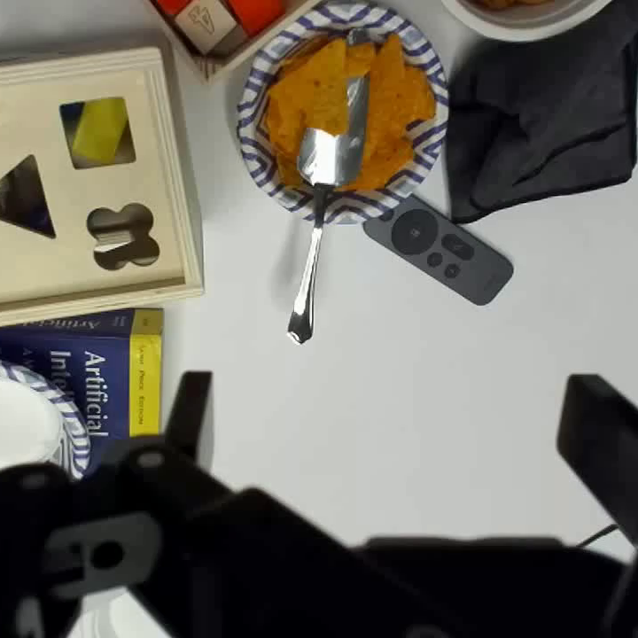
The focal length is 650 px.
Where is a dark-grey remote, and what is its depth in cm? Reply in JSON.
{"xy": [416, 233], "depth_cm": 52.8}
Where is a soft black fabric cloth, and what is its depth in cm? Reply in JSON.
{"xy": [542, 96], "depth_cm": 44.6}
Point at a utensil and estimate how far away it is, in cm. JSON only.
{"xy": [330, 160], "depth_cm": 47.2}
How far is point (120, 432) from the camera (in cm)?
54.4
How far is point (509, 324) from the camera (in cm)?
58.1
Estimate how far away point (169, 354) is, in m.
0.565
